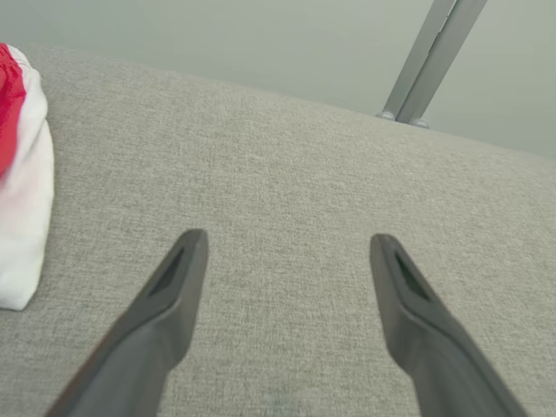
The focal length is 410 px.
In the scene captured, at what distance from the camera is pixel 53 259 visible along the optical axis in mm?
152

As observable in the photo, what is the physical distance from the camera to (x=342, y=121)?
1.063ft

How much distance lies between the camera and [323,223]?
20.9 centimetres

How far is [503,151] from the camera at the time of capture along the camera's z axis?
1.250ft

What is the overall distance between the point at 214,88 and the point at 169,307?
260 millimetres

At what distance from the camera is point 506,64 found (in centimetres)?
62.7

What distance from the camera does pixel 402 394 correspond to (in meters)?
0.149

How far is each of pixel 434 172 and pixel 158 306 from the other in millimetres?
254

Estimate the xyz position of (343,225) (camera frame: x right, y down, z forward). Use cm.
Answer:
(3.4, 0.9, 21.2)

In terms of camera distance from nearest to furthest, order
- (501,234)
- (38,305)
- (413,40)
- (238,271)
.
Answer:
(38,305) → (238,271) → (501,234) → (413,40)

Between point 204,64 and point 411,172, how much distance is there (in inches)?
16.35

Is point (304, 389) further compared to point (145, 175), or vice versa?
point (145, 175)

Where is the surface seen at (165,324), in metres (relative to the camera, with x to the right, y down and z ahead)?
(-0.021, 0.022, 0.076)

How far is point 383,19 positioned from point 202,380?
57.1 cm

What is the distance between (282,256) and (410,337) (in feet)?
0.359

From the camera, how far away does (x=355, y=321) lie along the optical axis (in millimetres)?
167

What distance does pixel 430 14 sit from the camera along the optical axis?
1.885 ft

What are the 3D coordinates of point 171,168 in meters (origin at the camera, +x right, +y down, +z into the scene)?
(-0.055, -0.021, 0.210)

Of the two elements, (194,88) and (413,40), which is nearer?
(194,88)

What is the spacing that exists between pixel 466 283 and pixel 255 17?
0.479 meters

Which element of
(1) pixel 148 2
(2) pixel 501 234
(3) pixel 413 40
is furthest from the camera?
(3) pixel 413 40

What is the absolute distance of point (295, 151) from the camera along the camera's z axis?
25.6 cm
